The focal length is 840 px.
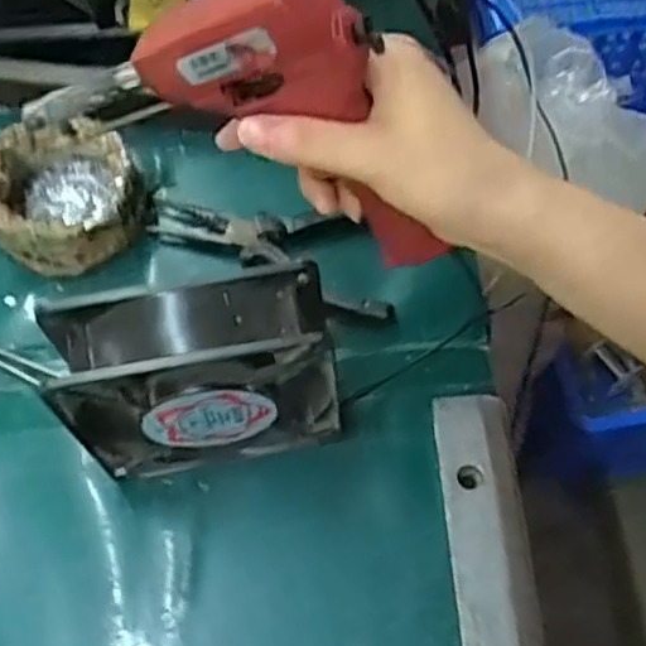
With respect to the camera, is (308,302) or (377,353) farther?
(377,353)

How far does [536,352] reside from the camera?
3.066 feet

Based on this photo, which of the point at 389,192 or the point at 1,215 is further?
the point at 1,215

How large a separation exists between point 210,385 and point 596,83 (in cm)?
70.5

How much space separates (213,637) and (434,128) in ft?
0.845

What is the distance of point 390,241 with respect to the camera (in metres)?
0.405

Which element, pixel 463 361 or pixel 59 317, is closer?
pixel 59 317

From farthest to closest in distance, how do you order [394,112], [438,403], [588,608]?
[588,608], [438,403], [394,112]

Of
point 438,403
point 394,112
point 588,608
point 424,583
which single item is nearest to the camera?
point 394,112

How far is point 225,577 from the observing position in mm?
414

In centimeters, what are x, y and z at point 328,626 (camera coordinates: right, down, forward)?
(0.3, 14.8, 39.9)

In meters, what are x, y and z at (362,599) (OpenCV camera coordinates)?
(0.020, 0.135, 0.401)

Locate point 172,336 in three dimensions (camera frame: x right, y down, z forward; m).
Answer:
(-0.066, 0.006, 0.372)

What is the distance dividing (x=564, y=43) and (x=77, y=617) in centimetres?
80.4

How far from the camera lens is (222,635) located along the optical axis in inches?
15.80

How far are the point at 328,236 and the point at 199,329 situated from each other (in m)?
0.150

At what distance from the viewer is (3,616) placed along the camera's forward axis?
408 mm

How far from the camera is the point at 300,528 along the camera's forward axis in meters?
0.421

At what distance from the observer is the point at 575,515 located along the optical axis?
1.016 metres

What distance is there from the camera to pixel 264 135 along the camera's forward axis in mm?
346

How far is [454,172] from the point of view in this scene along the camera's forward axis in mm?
337

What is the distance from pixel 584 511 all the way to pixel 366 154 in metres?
0.797
